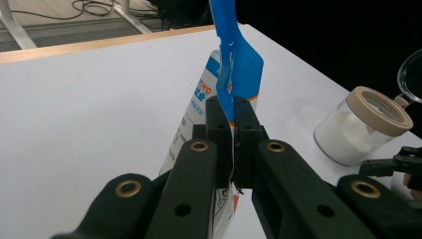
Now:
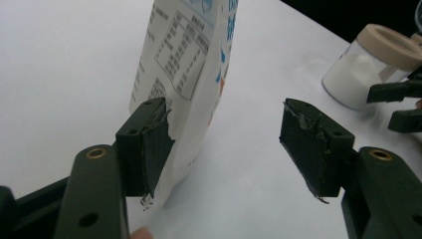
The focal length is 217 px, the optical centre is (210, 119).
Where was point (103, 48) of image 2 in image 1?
[96, 121]
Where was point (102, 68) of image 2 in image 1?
[96, 148]
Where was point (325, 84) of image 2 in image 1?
[317, 138]
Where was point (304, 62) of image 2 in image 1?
[295, 111]
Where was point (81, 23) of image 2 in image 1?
[72, 91]
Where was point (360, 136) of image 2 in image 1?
hidden
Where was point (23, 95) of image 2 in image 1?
[12, 198]
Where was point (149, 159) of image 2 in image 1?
on the gripper
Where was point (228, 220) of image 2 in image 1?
out of view
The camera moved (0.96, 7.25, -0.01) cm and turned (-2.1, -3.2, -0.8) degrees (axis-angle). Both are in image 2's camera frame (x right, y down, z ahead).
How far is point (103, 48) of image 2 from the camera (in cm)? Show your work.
Match in image 1: (96, 121)
Lens distortion: small
Corrected for the turn = (96, 121) rotated by (2.1, 3.2, 0.8) degrees = (111, 112)
Parallax in y = 112 - 48 = 64 px
Pixels from centre = 112 - 119 = -7 px
Depth = (focal length * move down - pixels from centre * move ahead) / parallax = (217 * 7.25 - (-7) * (-0.01)) / 64 = (1573.25 - 0.07) / 64 = 1573.18 / 64 = 24.6 cm
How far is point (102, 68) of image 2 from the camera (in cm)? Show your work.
Match in image 1: (96, 148)
Lens distortion: small
Corrected for the turn = (96, 148) rotated by (2.1, 3.2, 0.8) degrees = (111, 138)
Parallax in y = 138 - 68 = 70 px
Pixels from centre = 138 - 119 = 19 px
Depth = (focal length * move down - pixels from centre * move ahead) / parallax = (217 * 7.25 - 19 * (-0.01)) / 70 = (1573.25 - (-0.19)) / 70 = 1573.44 / 70 = 22.5 cm
